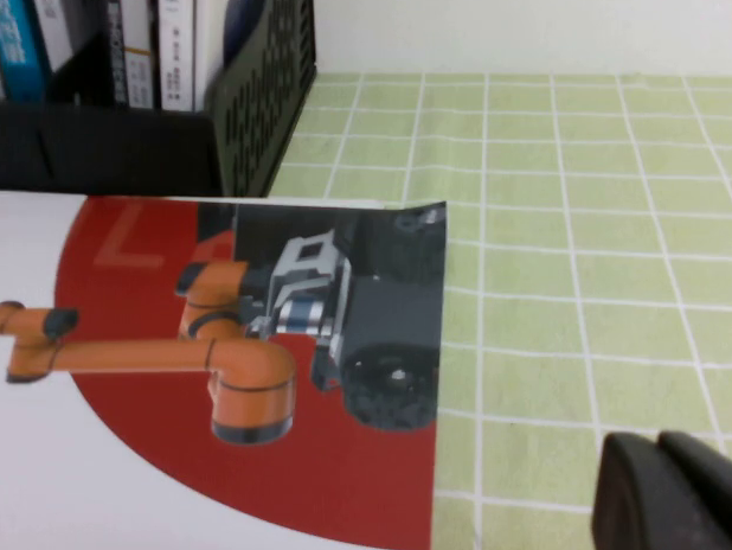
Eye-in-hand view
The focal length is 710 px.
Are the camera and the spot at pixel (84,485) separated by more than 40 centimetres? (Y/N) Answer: N
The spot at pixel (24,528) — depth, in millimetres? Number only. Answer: 217
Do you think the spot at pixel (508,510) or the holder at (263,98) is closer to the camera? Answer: spot at pixel (508,510)
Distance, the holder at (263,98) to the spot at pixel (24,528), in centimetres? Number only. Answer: 26.2
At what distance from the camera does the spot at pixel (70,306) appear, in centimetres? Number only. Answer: 28.8
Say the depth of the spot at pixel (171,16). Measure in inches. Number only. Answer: 11.8
